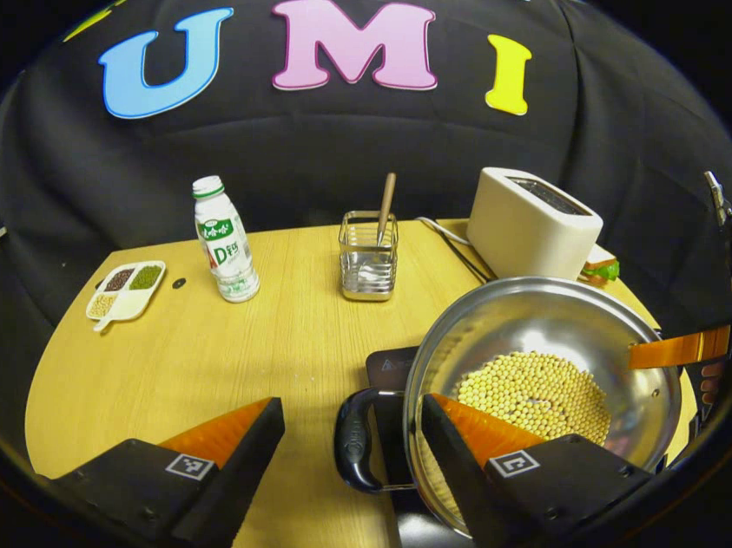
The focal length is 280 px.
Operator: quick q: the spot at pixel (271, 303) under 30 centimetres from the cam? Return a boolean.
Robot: false
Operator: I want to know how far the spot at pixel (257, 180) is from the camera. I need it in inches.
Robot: about 22.5 inches
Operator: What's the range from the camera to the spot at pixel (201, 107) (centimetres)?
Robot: about 40.6 centimetres
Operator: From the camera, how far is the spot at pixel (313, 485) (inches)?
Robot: about 7.1 inches
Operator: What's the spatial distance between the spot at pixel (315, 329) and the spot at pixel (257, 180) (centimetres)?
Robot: about 43.6 centimetres
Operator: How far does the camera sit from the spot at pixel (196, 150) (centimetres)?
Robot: about 47.6 centimetres
